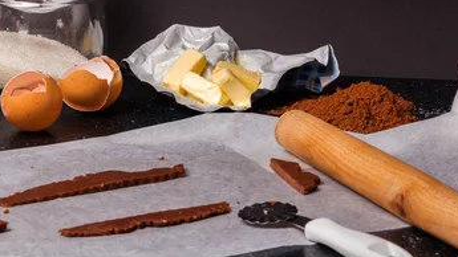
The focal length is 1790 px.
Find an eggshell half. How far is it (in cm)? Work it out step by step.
Pixel: (92, 85)
Edge pixels: (64, 96), (121, 73)
Apparent span = sqrt((121 - 64)**2 + (96 - 73)**2) = 61 px
Physical span ~ 4.9 cm
Depth = focal length * physical span / apparent span = 1790 * 4.9 / 61 = 143.8 cm
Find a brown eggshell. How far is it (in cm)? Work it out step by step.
Pixel: (31, 101)
Edge pixels: (0, 102), (61, 100)
Apparent span = sqrt((61 - 0)**2 + (102 - 100)**2) = 61 px
Physical span ~ 4.7 cm
Depth = focal length * physical span / apparent span = 1790 * 4.7 / 61 = 137.9 cm
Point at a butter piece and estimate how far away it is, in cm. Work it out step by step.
Pixel: (242, 74)
Edge pixels: (218, 62), (259, 85)
Apparent span = sqrt((259 - 218)**2 + (85 - 62)**2) = 47 px
Physical span ~ 3.9 cm
Depth = focal length * physical span / apparent span = 1790 * 3.9 / 47 = 148.5 cm
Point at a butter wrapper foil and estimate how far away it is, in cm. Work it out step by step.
Pixel: (229, 51)
Edge pixels: (125, 58), (337, 72)
Apparent span = sqrt((337 - 125)**2 + (72 - 58)**2) = 212 px
Physical span ~ 18.1 cm
Depth = focal length * physical span / apparent span = 1790 * 18.1 / 212 = 152.8 cm
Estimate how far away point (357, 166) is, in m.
1.25
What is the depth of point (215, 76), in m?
1.46
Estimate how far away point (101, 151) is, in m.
1.34
